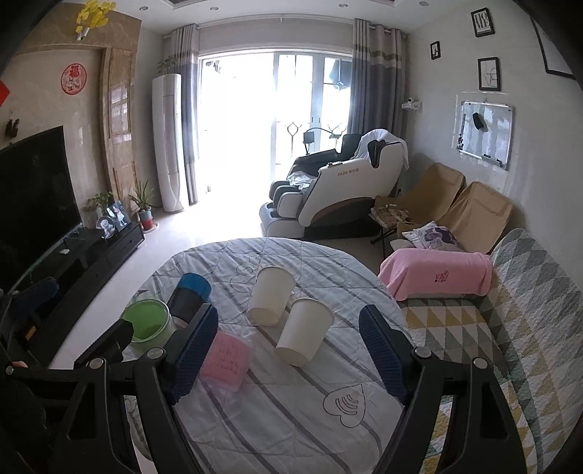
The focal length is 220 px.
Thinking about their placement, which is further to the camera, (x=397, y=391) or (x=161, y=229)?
(x=161, y=229)

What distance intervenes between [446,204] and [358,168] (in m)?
0.766

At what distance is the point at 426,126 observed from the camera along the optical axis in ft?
5.512

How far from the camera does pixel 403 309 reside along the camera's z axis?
816 millimetres

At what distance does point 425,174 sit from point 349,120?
1.069 m

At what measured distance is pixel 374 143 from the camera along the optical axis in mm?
1681

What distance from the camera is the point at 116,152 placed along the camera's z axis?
1.535 m

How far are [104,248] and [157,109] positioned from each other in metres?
1.600

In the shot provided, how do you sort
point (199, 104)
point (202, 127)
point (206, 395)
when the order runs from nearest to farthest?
point (206, 395) → point (199, 104) → point (202, 127)

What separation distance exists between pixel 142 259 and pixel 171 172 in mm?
1175

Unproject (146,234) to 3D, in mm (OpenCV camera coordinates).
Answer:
(-1451, -156, 1991)

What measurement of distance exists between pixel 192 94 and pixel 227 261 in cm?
262.9

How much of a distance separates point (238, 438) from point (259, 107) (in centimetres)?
316.1

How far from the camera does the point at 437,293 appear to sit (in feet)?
2.764

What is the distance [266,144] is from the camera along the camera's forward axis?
269.5 cm

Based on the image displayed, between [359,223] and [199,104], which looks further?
[199,104]

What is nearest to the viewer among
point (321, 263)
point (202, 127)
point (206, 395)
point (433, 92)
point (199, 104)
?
point (206, 395)

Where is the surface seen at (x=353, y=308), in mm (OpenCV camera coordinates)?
(124, 111, 402)

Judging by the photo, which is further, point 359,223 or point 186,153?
point 186,153

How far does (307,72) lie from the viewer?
2.128 metres

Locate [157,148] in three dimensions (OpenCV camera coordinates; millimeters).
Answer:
(-1499, -1165, 2084)

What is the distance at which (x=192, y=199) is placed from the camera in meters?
2.708

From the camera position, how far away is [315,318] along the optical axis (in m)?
0.310
